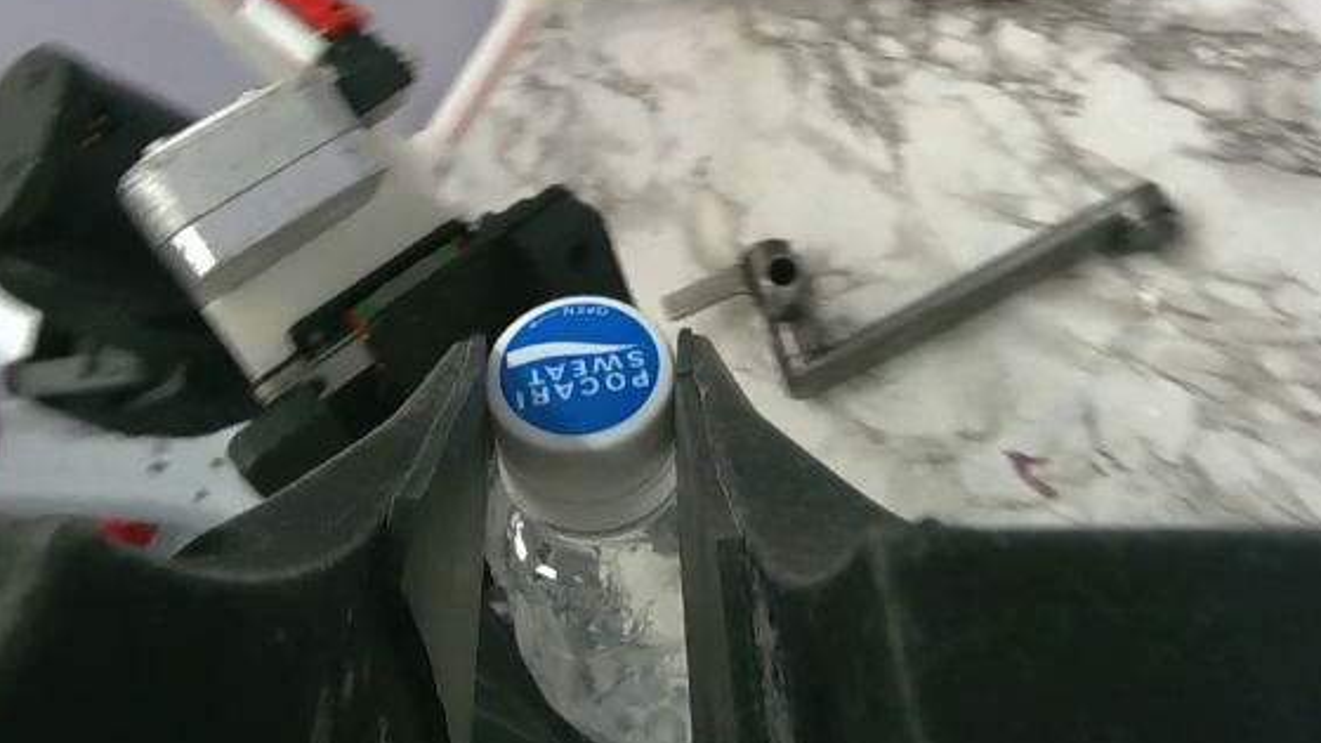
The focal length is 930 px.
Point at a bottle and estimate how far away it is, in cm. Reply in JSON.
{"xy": [564, 477], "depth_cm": 12.8}
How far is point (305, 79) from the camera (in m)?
0.178
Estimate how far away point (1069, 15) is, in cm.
45.3
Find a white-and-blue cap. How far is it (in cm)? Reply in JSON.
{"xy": [581, 366], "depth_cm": 13.2}
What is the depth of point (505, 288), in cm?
22.9
